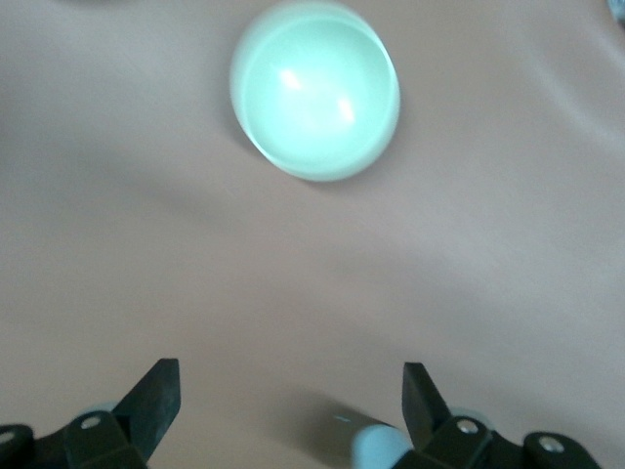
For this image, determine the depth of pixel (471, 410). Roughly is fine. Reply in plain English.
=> The distance between the lens and pixel (471, 410) is 44 centimetres.
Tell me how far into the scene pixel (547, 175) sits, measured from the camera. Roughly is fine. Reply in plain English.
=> The distance between the camera and pixel (547, 175) comes out to 39 centimetres.
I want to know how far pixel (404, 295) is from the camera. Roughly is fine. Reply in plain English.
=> Along the camera's viewing axis, pixel (404, 295) is 41 centimetres out.
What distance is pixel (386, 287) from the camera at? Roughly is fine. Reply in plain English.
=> Pixel (386, 287) sits 41 centimetres from the camera.
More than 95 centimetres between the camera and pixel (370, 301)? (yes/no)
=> no
